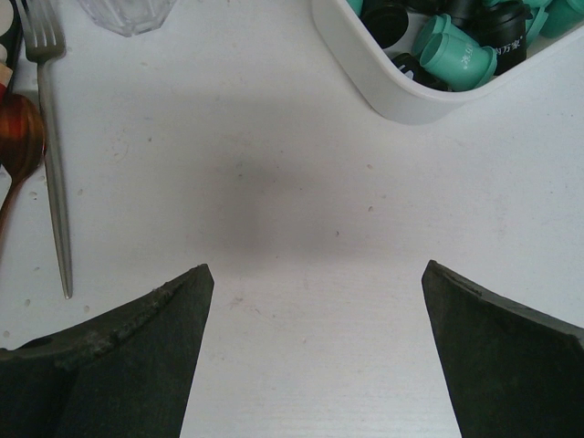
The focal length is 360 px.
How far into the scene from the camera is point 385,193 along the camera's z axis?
0.264 metres

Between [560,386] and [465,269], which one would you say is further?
[465,269]

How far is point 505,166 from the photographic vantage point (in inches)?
10.90

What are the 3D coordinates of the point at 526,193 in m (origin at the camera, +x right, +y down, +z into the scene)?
(0.182, -0.021, 0.275)

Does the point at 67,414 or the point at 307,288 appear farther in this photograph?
the point at 307,288

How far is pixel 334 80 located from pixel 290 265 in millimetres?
146

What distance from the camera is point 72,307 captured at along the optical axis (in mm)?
232

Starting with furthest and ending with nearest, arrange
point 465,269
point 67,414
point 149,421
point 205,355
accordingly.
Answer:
1. point 465,269
2. point 205,355
3. point 149,421
4. point 67,414

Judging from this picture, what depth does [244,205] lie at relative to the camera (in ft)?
0.830

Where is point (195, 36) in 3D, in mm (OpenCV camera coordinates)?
(-74, -141, 271)

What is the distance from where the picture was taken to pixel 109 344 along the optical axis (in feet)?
0.243

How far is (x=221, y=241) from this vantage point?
247 mm

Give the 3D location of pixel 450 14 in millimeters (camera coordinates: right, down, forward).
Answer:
(117, -153, 262)

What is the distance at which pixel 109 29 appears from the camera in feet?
0.863

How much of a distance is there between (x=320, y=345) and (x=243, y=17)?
0.252 meters

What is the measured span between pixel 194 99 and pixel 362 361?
222 millimetres

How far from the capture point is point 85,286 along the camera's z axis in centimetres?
23.5

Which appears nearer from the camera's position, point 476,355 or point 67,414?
point 67,414

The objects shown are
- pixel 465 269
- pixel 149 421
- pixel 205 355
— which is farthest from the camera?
pixel 465 269

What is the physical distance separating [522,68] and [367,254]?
0.499 feet

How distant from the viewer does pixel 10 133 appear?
0.231 meters

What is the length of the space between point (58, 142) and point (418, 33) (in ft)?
0.928

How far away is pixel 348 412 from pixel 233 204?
161 millimetres
